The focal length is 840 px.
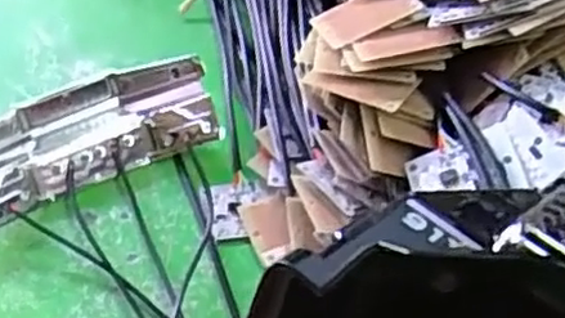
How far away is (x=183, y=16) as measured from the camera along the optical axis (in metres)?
0.364

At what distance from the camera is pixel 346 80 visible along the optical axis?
0.894 feet

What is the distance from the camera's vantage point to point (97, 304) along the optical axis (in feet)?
0.918

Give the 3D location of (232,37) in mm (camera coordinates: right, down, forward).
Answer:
(-21, -51, 355)

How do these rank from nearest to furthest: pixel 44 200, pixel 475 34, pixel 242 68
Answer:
pixel 475 34 → pixel 44 200 → pixel 242 68

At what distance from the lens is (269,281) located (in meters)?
0.154

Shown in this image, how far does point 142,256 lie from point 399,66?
0.109 m

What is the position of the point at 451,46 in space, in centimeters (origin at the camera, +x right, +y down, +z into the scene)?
(5.3, -3.5, 27.2)

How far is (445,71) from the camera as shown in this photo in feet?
0.899

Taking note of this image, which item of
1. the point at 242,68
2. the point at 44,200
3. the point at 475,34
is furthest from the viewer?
the point at 242,68

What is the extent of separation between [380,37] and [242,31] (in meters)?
0.093

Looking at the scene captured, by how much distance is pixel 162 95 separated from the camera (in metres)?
0.315

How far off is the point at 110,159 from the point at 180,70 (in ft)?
0.140

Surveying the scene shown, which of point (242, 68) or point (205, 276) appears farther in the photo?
point (242, 68)

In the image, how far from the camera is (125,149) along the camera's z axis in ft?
1.018

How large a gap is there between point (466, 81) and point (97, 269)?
5.40 inches

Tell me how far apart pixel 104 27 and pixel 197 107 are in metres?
0.084

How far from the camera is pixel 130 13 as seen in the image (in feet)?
1.224

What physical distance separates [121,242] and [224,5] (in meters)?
0.123

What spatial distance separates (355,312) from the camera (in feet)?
0.613

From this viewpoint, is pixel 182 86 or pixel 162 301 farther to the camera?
pixel 182 86

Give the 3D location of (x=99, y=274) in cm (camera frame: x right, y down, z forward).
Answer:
(-6.3, 4.0, 28.5)

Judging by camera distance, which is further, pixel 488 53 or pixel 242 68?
pixel 242 68
